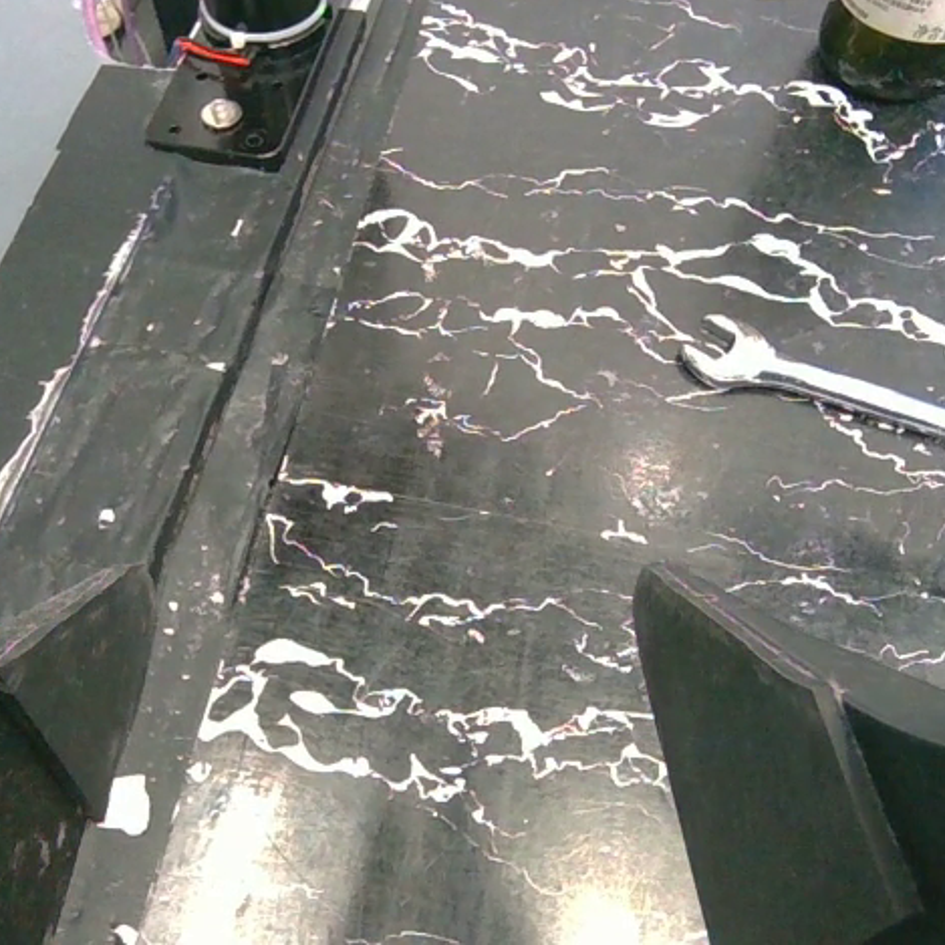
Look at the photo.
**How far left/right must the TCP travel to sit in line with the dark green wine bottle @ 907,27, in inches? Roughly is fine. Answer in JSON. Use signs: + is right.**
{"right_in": 9}

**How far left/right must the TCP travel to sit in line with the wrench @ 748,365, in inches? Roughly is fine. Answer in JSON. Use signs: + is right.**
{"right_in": 6}

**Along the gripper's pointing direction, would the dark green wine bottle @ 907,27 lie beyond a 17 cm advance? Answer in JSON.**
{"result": true}

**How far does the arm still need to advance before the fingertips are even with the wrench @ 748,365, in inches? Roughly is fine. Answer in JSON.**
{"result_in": 7}

